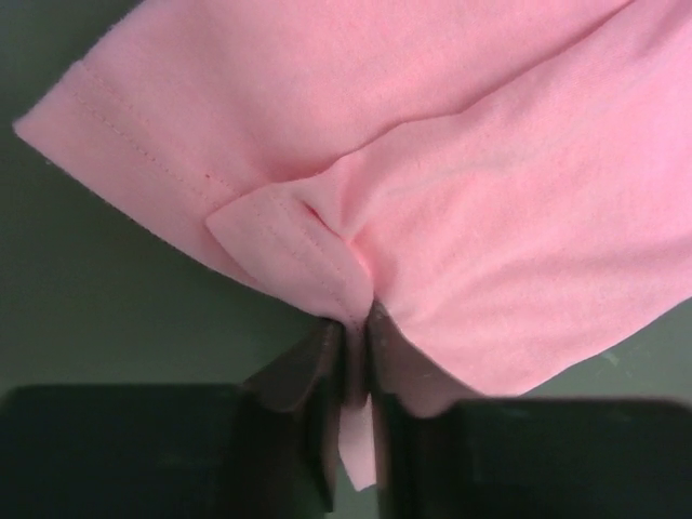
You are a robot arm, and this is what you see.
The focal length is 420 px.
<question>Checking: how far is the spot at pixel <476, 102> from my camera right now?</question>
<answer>5.1 inches</answer>
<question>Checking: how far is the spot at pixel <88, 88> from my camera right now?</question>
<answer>4.5 inches</answer>
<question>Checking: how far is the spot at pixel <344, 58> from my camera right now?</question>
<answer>4.8 inches</answer>
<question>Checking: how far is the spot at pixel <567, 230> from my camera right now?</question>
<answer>5.9 inches</answer>
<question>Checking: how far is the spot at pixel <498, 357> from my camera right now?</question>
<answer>6.3 inches</answer>
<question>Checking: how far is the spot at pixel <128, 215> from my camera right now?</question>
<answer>4.9 inches</answer>
